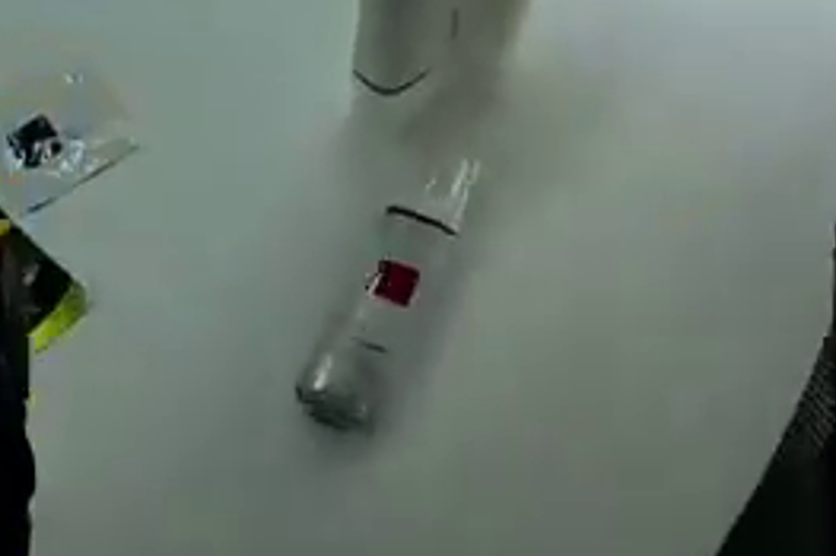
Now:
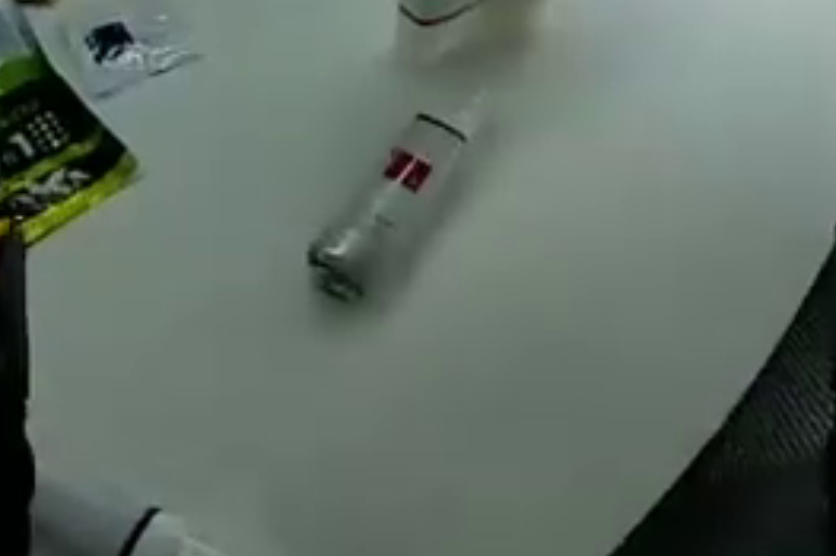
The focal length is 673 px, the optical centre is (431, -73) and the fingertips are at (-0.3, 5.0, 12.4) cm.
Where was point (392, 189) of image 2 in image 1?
[379, 306]
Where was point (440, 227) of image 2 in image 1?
[432, 337]
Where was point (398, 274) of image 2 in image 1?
[395, 397]
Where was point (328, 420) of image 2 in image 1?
out of view
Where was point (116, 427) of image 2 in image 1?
out of view
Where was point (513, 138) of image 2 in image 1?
[497, 215]
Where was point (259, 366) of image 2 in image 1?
[260, 516]
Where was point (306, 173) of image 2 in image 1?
[274, 285]
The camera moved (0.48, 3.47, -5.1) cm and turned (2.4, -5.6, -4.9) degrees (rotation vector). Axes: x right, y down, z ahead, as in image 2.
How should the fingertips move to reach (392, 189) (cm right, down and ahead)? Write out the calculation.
Match in image 1: (379, 306)
Lens distortion: too large to triangulate
Depth by eye ≈ 24.7 cm
Right of the camera ≈ -1.5 cm
Down from the camera ≈ 10.2 cm
From the fingertips = (right, down, depth) − fingertips = (-1.5, 10.2, 24.7) − (-0.3, 5.0, 12.4) = (-1.2, 5.2, 12.3) cm
Would closing now pinch that exact spot? no
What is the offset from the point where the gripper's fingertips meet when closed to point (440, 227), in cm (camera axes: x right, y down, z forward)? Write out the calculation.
Match in image 1: (432, 337)
Lens distortion: too large to triangulate
Depth by eye ≈ 26.7 cm
Right of the camera ≈ 0.4 cm
Down from the camera ≈ 12.8 cm
From the fingertips = (right, down, depth) − fingertips = (0.4, 12.8, 26.7) − (-0.3, 5.0, 12.4) = (0.7, 7.8, 14.3) cm
Would closing now pinch that exact spot? no
